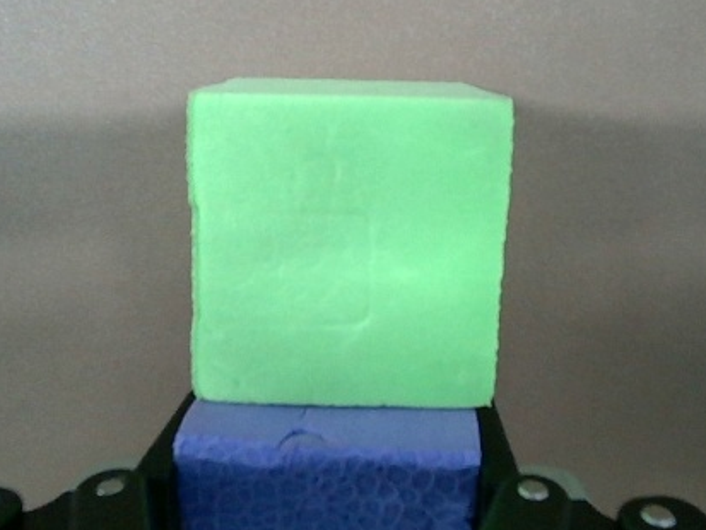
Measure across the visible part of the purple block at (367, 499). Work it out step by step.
Actual size ≈ 5.4 cm
Opposite edges: (178, 499), (476, 499)
Apparent size = 476 - 178 = 298 px
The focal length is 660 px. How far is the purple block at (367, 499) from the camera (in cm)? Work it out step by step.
Distance from the camera = focal length * actual size / apparent size = 660 * 5.4 / 298 = 12.0 cm
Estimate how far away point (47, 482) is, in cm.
19.6
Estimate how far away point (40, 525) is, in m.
0.110
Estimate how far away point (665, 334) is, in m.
0.190
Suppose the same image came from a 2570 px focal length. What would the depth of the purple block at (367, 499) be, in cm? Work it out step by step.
Distance from the camera = focal length * actual size / apparent size = 2570 * 5.4 / 298 = 46.6 cm
